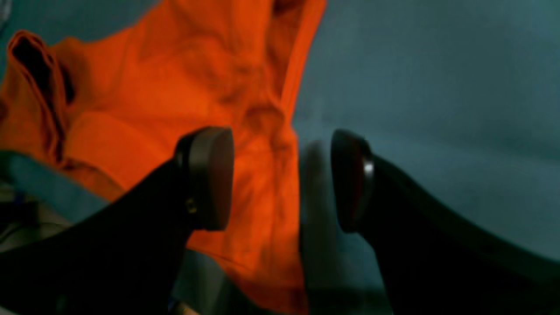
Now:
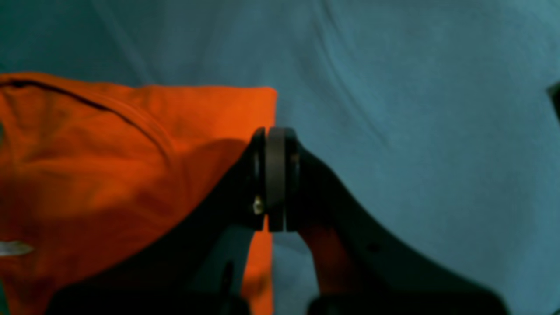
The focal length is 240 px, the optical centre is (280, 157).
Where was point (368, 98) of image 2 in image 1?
out of view
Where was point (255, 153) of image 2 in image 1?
on the gripper
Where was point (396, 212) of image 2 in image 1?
[431, 22]
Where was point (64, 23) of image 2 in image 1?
out of view
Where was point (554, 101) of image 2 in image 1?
out of view
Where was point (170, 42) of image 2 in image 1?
out of view
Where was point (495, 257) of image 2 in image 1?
out of view
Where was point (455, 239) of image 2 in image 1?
[552, 35]
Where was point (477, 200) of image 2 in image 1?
out of view
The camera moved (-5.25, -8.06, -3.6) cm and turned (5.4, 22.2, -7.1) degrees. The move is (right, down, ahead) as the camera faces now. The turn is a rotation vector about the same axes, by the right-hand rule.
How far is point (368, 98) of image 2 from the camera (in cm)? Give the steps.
Match in image 1: out of view, so can't triangulate
Depth ≈ 17.2 cm
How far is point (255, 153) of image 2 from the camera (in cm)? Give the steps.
Match in image 1: it moves with the camera, so can't triangulate
Depth ≈ 9.3 cm
